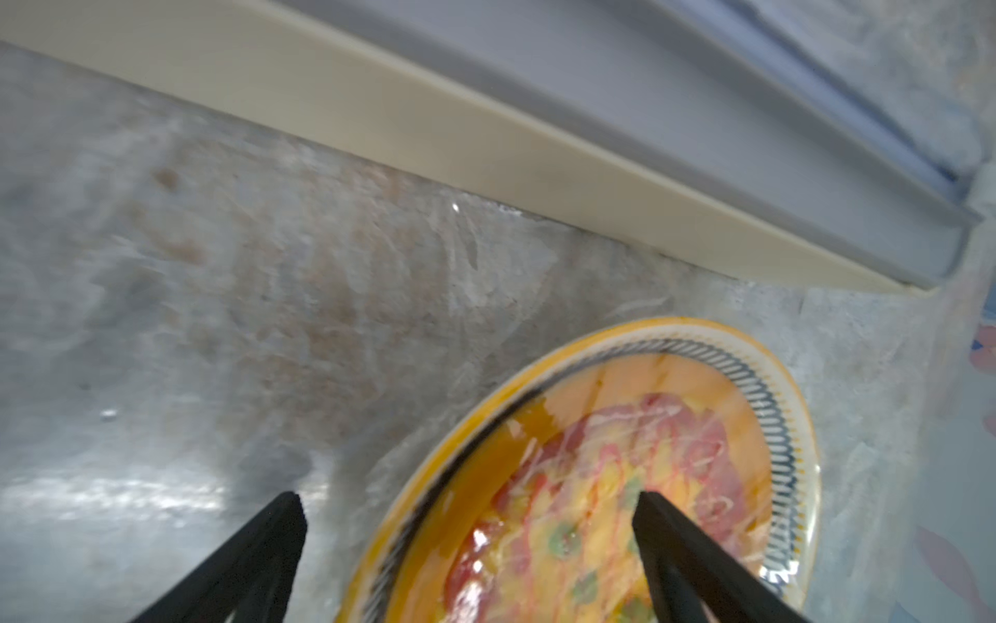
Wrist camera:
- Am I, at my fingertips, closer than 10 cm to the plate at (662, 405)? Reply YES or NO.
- YES
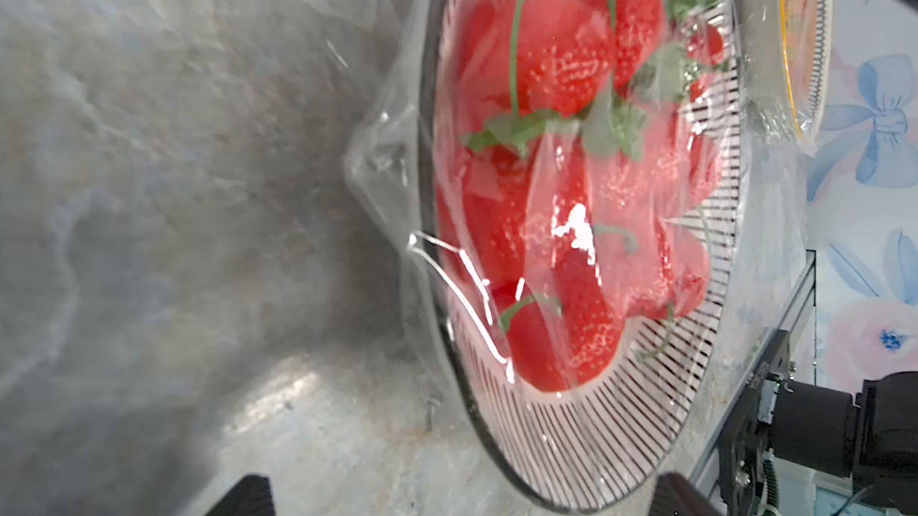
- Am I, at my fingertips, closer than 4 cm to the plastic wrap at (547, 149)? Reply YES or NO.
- NO
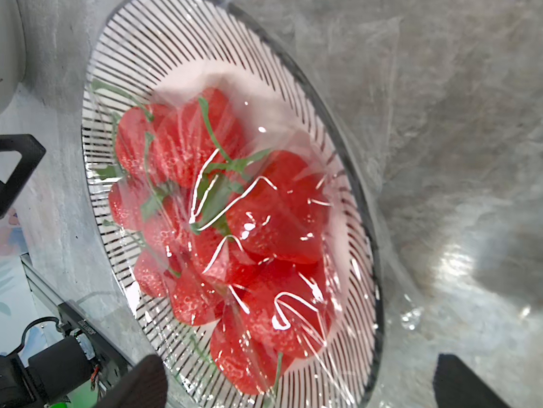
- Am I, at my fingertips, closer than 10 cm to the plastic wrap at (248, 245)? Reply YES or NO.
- YES
